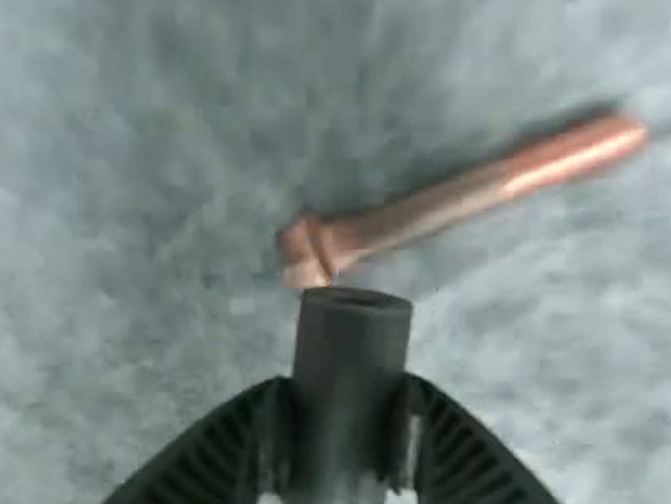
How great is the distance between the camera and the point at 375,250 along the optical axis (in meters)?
0.142

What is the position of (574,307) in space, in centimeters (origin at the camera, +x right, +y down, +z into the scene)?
(5.0, 1.1, 14.9)

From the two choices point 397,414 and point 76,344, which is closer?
point 397,414

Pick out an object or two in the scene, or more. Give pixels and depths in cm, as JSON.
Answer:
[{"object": "short black sleeve", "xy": [350, 354], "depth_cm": 11.8}, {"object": "copper bolt", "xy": [464, 198], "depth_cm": 14.1}]

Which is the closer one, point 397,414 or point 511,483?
point 511,483

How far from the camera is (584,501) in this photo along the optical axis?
152 mm

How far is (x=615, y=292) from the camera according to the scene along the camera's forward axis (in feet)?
0.487

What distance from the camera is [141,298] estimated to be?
15.8cm

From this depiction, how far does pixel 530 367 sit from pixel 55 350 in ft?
0.332

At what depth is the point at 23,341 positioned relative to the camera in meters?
0.161

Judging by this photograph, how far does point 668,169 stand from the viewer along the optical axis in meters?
0.145

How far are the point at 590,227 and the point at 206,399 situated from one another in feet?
0.291

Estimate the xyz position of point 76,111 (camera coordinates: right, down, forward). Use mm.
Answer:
(-53, -29, 155)

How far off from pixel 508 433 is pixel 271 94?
86 millimetres

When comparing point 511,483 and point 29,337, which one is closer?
point 511,483

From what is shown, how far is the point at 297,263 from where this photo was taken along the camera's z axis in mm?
139

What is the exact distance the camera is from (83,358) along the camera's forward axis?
160mm
